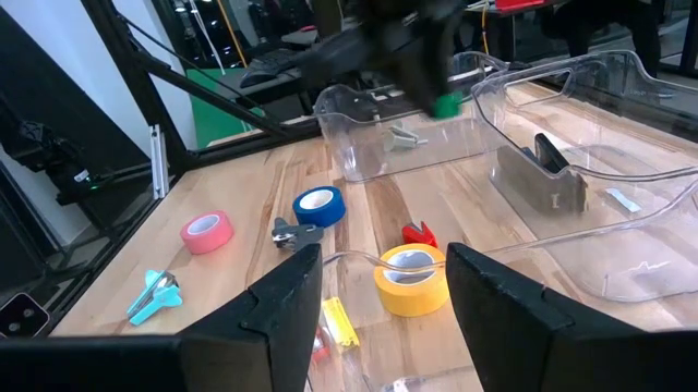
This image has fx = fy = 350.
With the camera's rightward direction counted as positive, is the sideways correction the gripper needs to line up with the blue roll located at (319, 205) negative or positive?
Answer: negative
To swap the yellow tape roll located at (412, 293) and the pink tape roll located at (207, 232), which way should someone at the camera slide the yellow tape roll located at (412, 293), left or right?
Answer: left
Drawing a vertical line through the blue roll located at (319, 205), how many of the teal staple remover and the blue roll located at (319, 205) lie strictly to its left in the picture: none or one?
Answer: one
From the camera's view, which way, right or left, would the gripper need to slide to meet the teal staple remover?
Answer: left
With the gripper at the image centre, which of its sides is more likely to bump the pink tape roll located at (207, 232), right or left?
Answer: left
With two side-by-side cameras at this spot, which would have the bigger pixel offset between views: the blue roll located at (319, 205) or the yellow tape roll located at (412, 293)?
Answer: the yellow tape roll
